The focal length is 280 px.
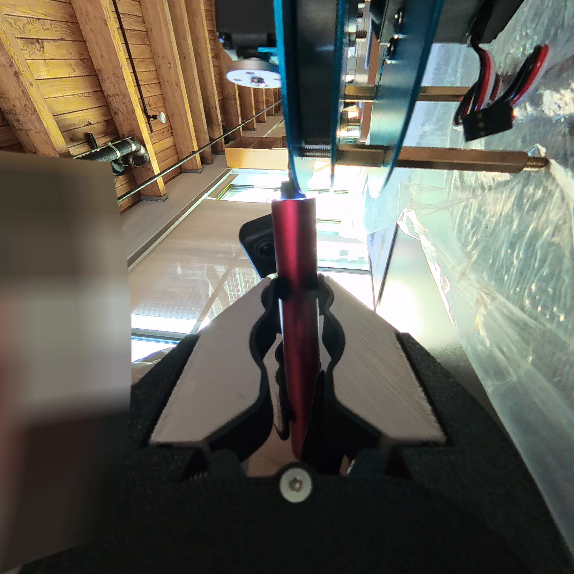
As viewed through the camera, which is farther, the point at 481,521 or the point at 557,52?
the point at 557,52

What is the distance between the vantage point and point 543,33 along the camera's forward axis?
9.1cm

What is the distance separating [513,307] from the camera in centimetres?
8.8

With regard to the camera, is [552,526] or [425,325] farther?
[425,325]

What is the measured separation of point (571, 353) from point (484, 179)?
81 millimetres

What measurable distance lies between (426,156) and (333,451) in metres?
0.136

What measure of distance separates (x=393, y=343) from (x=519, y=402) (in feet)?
0.133

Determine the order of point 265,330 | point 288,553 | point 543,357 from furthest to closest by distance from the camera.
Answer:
point 265,330
point 543,357
point 288,553

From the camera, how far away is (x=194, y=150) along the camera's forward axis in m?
4.792

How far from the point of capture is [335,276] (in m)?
3.095

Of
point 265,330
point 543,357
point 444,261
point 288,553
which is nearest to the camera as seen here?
point 288,553

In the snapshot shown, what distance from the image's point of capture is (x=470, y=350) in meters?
0.112

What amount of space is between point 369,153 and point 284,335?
0.089 m

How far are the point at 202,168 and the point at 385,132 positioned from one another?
17.908 feet

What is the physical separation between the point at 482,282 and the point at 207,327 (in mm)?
108

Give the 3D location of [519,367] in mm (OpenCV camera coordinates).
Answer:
(71, 25, 81)

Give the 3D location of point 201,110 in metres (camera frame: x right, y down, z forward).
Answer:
(-1.363, -2.845, 4.841)

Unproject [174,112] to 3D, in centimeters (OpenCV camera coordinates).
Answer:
(-165.9, -257.6, 445.5)

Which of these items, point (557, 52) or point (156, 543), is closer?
point (156, 543)

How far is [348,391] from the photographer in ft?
0.235

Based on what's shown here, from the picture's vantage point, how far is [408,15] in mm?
70

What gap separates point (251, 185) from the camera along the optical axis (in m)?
5.076

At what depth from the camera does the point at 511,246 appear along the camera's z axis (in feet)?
0.308
